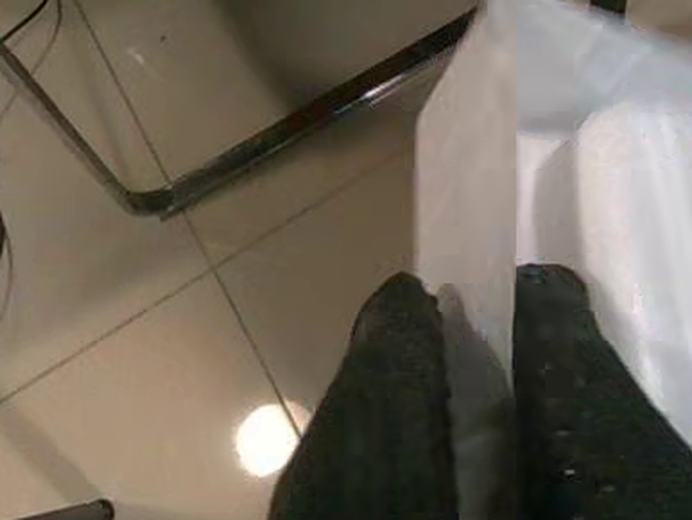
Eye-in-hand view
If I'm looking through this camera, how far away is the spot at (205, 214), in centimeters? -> 80.0 centimeters.
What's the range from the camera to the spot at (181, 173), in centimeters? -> 82.0 centimeters.
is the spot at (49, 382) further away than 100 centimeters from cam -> Nope.
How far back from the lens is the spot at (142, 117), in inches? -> 33.3 inches.
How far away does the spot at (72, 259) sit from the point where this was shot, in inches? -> 32.4 inches.
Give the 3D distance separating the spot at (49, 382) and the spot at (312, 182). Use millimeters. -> 350 millimeters.
